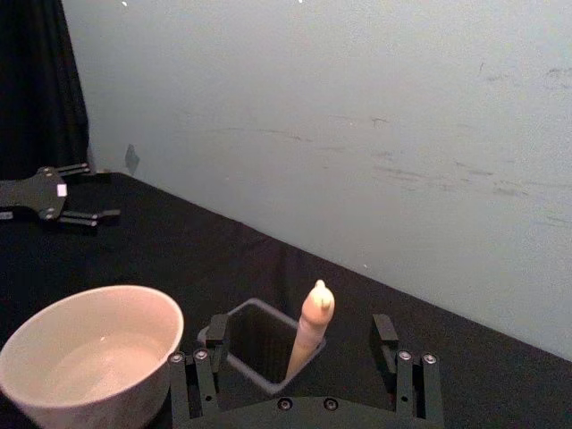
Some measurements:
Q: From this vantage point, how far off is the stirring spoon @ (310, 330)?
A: 7.6 in
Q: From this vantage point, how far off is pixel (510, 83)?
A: 13.4 in
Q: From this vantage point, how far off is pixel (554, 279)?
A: 14.4 in
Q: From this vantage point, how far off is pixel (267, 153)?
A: 22.3 in
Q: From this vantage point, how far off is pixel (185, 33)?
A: 23.8 in
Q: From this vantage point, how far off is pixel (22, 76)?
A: 33.2 in
